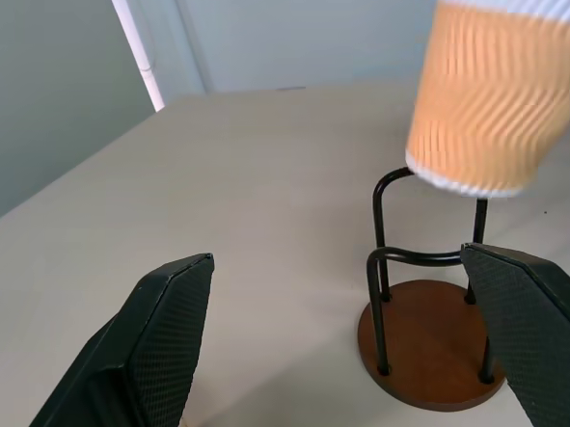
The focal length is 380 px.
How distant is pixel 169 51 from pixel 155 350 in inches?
40.51

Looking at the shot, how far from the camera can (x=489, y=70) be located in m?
0.15

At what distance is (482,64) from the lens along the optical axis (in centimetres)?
14.7

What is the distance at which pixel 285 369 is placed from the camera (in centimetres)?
26.8

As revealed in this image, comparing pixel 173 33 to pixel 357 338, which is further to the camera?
pixel 173 33

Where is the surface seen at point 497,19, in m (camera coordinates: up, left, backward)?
(0.071, -0.078, -0.138)

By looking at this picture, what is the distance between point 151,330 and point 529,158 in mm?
170

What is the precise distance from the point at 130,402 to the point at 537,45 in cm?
16.5

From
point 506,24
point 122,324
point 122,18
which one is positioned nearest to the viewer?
point 122,324

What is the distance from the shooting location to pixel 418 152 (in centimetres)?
19.2

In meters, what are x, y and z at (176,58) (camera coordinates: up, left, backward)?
(0.397, 0.277, -0.977)

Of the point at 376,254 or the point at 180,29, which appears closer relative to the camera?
the point at 376,254

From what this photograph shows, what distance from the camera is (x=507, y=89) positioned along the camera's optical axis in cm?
14.6

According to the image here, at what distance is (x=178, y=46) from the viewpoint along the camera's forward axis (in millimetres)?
966

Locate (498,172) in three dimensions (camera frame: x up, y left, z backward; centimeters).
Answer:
(1.9, -9.6, -17.0)

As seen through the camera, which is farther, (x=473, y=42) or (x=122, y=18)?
(x=122, y=18)

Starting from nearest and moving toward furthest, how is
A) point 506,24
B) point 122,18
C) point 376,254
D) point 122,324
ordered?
1. point 122,324
2. point 506,24
3. point 376,254
4. point 122,18

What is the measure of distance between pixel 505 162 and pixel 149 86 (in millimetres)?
964

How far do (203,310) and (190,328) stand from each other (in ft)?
0.04

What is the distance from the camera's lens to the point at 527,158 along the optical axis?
16.5 cm

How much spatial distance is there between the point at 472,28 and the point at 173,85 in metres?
0.96

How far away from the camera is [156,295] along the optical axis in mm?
73

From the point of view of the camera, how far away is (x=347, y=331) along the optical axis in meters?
0.28
